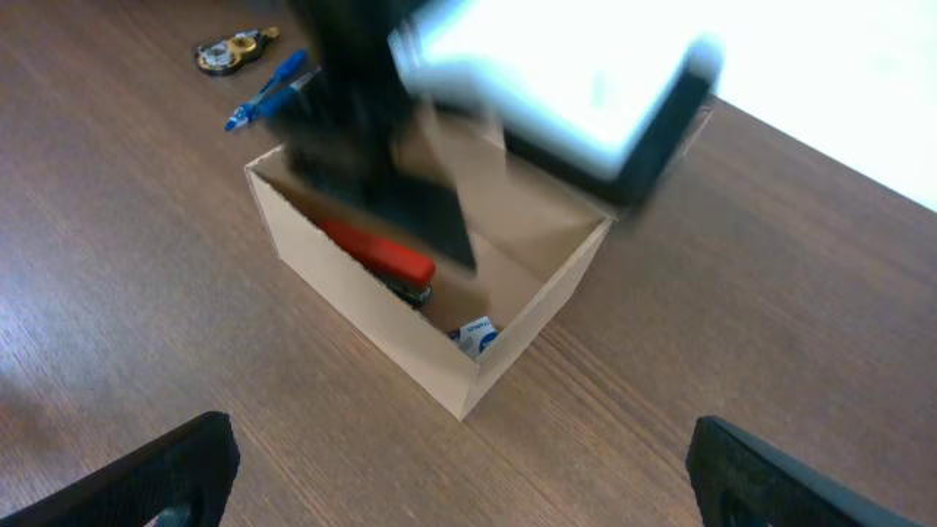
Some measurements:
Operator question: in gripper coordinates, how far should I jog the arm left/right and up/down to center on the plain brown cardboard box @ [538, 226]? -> right by 5.3 centimeters, then down by 5.1 centimeters
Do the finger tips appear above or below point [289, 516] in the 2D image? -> above
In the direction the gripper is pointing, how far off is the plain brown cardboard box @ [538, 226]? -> 26.1 centimeters
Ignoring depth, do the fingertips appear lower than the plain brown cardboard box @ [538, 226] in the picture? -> yes
